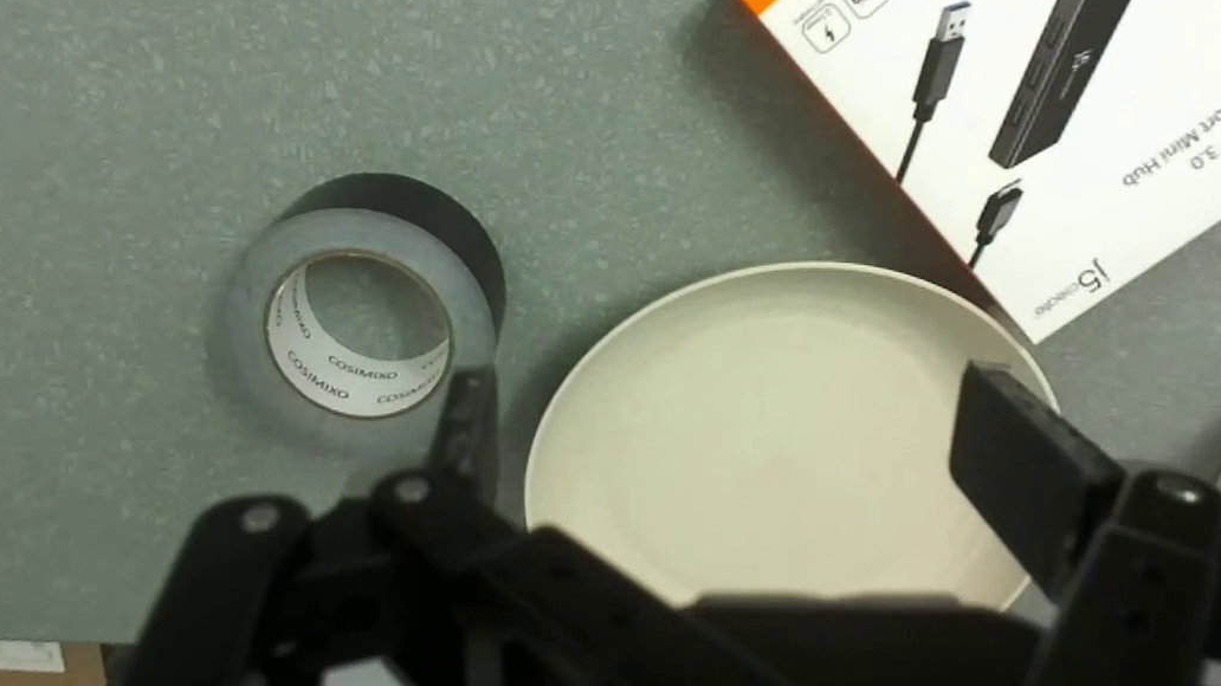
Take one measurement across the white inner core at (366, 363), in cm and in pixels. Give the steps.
True span ~ 7.8 cm
Endpoints: (269, 311), (427, 396)
Span in the image = sqrt((427 - 269)**2 + (396 - 311)**2) = 179 px
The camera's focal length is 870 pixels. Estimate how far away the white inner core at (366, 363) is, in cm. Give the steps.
Depth = focal length * true span / span in the image = 870 * 7.8 / 179 = 37.9 cm
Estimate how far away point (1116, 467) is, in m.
0.125
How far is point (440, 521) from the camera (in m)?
0.109
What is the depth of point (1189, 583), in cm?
9.0
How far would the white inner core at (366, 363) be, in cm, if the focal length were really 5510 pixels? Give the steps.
Depth = focal length * true span / span in the image = 5510 * 7.8 / 179 = 240.1 cm
